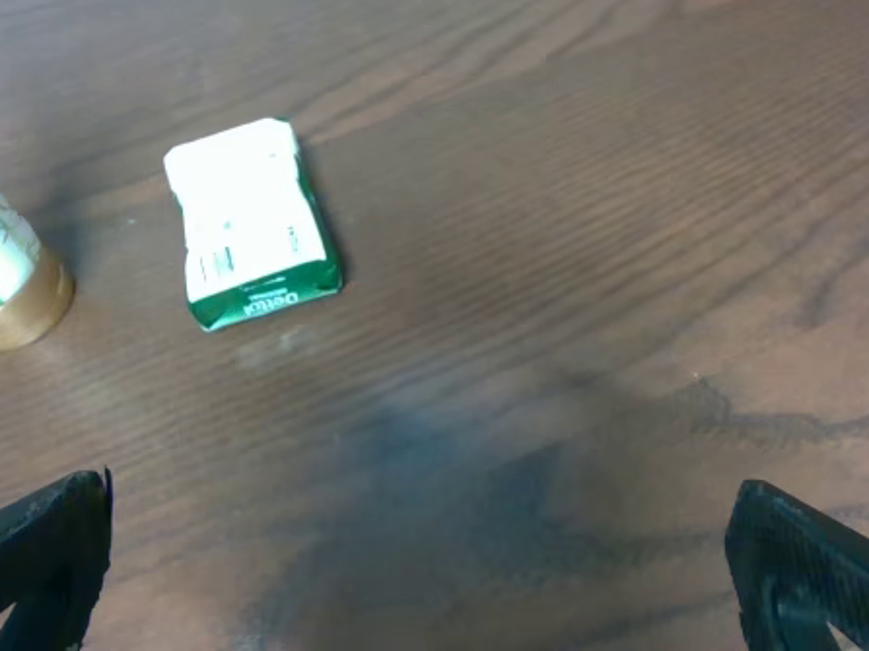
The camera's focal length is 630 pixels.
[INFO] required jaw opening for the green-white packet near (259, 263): 5 cm.
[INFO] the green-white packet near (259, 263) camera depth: 23 cm.
